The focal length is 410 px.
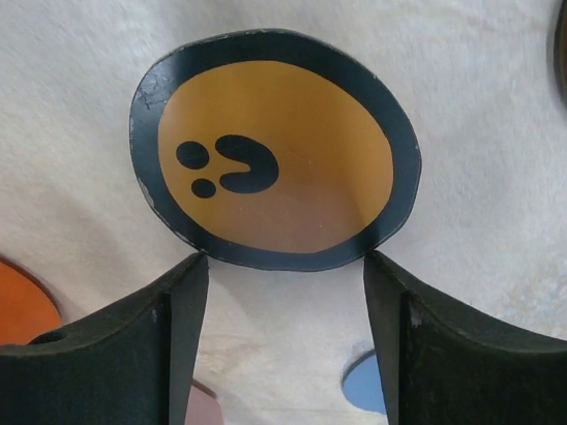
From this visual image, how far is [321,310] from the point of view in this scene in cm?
17.0

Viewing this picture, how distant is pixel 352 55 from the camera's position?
0.105 meters

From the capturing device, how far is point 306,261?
0.151 m

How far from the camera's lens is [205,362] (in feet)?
0.637

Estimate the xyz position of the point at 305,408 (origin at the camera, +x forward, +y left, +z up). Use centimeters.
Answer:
(22.4, -1.2, -10.9)

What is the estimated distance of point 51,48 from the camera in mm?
104

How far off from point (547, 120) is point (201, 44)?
0.328 ft

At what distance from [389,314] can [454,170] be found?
2.03 inches

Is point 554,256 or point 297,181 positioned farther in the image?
point 554,256

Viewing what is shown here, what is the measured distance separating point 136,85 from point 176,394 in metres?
0.083

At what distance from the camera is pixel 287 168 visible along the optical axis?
0.126 metres

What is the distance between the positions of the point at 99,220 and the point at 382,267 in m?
0.096

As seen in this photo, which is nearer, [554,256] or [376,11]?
[376,11]

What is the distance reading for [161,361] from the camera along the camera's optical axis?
0.093 metres

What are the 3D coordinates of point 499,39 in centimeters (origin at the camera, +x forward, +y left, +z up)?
(10.2, -5.5, 4.4)

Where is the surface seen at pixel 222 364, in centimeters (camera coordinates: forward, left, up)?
(19.6, 2.9, -7.3)

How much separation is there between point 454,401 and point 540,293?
125mm

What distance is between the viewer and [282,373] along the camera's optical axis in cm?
20.1

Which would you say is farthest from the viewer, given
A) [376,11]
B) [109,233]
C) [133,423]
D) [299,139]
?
[109,233]

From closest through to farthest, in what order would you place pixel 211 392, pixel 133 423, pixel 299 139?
pixel 133 423 → pixel 299 139 → pixel 211 392

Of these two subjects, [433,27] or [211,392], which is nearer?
[433,27]

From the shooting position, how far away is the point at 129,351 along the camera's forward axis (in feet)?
0.248

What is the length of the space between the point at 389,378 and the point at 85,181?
0.358 ft
